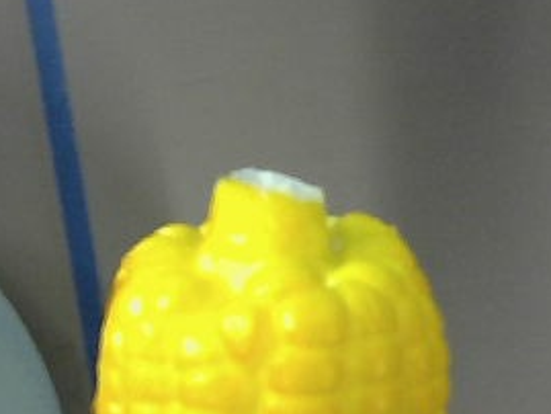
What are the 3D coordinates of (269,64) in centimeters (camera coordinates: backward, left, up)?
(-35.5, 0.3, 5.2)

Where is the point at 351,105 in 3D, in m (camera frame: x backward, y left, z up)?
(-0.360, -0.028, 0.037)

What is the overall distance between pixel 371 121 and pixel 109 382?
253mm

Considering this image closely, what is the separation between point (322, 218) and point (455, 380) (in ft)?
0.87

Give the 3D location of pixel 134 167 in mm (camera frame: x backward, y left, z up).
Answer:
(-353, 53, 15)

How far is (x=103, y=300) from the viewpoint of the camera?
355 millimetres

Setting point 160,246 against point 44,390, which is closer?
point 160,246

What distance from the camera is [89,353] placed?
35.6 centimetres

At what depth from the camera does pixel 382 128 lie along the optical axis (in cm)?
36.1

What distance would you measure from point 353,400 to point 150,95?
0.830 feet

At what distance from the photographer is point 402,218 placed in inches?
14.35

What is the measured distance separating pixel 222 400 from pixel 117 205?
0.25m

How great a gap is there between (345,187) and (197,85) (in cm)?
6.7

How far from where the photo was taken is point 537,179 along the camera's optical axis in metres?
0.37

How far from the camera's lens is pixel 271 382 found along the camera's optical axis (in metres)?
0.11

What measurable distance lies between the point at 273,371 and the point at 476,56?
0.895 ft

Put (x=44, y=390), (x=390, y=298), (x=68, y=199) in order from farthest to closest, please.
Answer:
1. (x=68, y=199)
2. (x=44, y=390)
3. (x=390, y=298)

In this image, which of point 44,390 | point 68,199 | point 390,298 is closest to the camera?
point 390,298

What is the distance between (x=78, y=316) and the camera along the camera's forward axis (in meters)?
0.35

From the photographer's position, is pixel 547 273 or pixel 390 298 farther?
pixel 547 273

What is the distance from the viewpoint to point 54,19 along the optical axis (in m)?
0.35

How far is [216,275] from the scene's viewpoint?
118mm

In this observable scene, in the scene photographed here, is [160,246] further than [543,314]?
No
